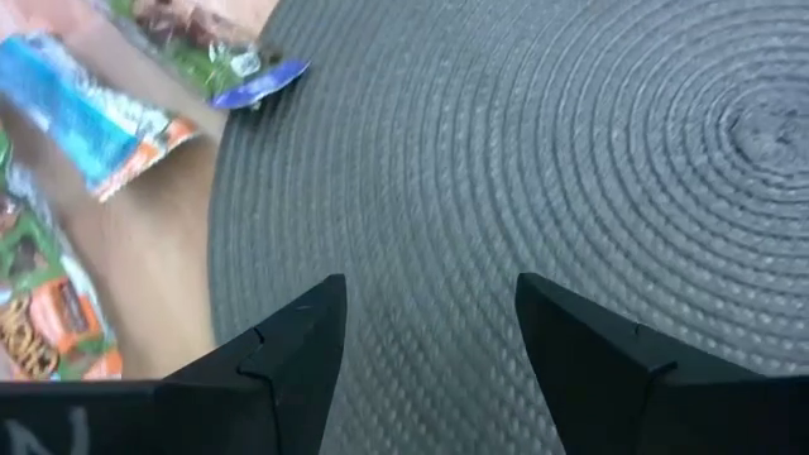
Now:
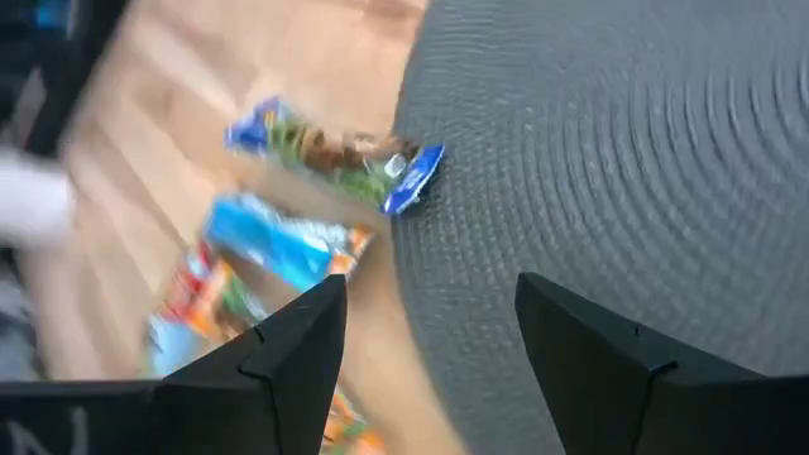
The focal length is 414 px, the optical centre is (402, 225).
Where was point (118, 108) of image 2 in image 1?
out of view
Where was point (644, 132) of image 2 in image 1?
[500, 110]
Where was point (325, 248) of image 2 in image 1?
[132, 130]
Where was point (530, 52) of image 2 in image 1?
[426, 0]
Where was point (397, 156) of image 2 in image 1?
[252, 55]
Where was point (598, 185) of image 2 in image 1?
[445, 148]
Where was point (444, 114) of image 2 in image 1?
[321, 32]
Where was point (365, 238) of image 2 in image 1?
[187, 134]
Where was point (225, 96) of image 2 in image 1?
out of view
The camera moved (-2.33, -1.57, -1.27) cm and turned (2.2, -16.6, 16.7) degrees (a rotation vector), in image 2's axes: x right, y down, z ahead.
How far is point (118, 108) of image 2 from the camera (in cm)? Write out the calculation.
Match in image 1: out of view, so can't triangulate
Estimated depth ≈ 39.3 cm
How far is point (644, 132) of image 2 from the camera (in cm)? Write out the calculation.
Match in image 1: (500, 110)
Lens distortion: small
With the camera's turn undone = (500, 110) rotated by (-2.2, 16.6, -16.7) degrees = (595, 72)
Disparity in y = 72 − 132 = -60 px
Pixels from centre = 72 − 225 = -153 px
Depth = (focal length × move down − pixels from centre × move ahead) ÷ disparity = (414 × (-1.57) − (-153) × (-1.27)) ÷ (-60) = (-649.98 − 194.31) ÷ (-60) = -844.29 ÷ (-60) = 14.1 cm
